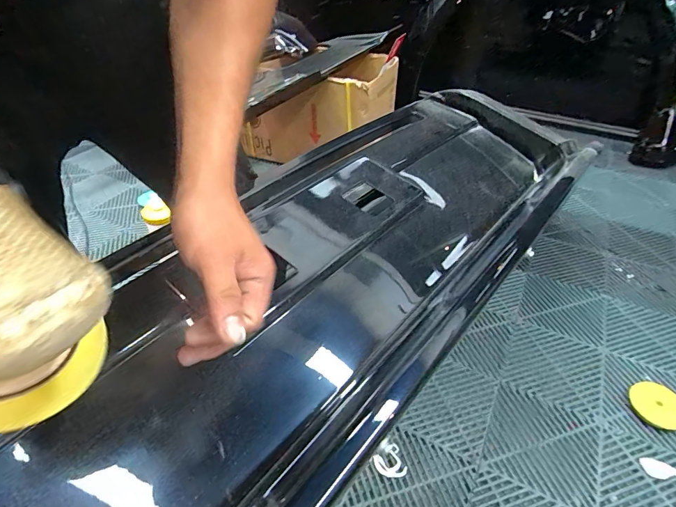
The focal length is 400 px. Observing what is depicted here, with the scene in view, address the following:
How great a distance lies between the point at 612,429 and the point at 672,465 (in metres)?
0.102

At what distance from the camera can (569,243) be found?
1247 millimetres

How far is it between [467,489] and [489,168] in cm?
60.9

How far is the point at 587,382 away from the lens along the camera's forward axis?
861mm

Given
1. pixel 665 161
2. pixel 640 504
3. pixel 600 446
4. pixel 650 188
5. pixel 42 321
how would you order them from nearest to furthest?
pixel 42 321, pixel 640 504, pixel 600 446, pixel 650 188, pixel 665 161

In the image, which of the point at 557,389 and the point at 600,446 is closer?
the point at 600,446

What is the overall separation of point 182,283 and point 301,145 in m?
1.211

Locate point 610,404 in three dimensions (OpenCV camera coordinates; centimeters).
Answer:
(56.8, 31.6, 81.5)

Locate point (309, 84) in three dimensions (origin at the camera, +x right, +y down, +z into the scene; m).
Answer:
(-0.105, -0.623, 1.478)

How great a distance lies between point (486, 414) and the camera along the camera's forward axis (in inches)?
32.28

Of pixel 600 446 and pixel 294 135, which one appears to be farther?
pixel 294 135

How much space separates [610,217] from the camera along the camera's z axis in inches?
55.50

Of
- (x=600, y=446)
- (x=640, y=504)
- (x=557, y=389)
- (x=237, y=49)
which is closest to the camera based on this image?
(x=237, y=49)

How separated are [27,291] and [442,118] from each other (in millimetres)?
824

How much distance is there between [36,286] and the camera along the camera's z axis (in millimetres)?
159

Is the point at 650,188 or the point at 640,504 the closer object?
the point at 640,504

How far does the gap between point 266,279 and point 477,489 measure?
65.2 cm

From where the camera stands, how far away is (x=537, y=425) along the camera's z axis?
0.797 m

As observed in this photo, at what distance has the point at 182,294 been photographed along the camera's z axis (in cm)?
40.2

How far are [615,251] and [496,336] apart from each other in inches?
22.81

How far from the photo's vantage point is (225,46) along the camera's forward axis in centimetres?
31.1

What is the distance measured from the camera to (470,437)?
77.9 centimetres

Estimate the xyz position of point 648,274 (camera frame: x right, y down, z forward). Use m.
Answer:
(0.903, 0.061, 1.148)
